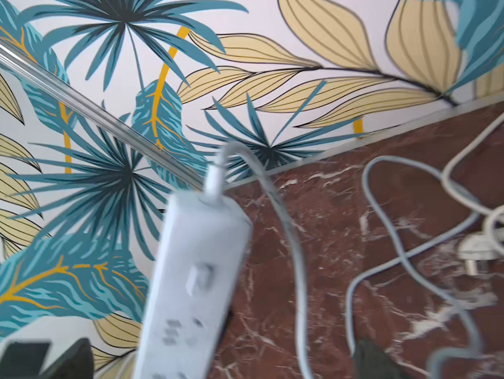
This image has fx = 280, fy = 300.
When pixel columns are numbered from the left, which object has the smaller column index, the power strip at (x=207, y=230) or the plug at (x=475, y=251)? The power strip
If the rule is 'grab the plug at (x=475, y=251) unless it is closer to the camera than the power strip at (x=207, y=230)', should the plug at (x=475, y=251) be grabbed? Yes
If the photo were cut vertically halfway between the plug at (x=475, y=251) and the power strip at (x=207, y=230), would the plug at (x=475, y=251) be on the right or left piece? Right
